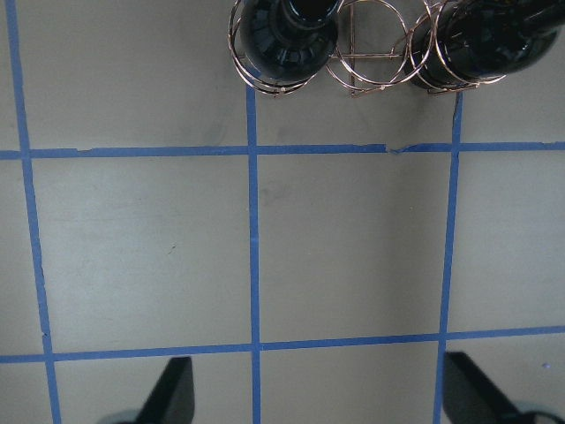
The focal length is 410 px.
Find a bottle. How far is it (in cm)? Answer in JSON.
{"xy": [289, 35], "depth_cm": 25.7}
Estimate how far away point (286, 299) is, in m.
0.49
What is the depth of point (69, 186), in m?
0.45
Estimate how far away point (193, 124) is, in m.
0.45
